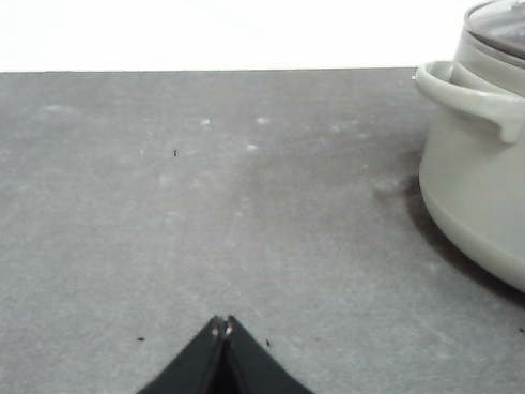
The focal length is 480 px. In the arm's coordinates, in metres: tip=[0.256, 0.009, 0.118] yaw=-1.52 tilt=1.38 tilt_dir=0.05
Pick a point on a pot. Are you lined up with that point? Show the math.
Pot: at (489, 163)
Going straight down, the gripper lands: below the image
Error right in the image ≈ 0.149 m
Error up in the image ≈ 0.157 m
Image right, in the arm's axes = (cos(yaw), sin(yaw)) = (cos(-1.52), sin(-1.52)) = (0.051, -0.999)
Image up, in the arm's axes = (-sin(yaw), cos(yaw)) = (0.999, 0.051)
Move = error right × image right + error up × image up = 0.149 × (0.051, -0.999) + 0.157 × (0.999, 0.051) = (0.164, -0.141) m
Goal = tip + move = (0.256, 0.009) + (0.164, -0.141) = (0.420, -0.132) m
Length of the move = √(0.164² + (-0.141)²) = 0.216 m
Lined up (within 0.02 m)? 0.216 ≥ 0.02, so no
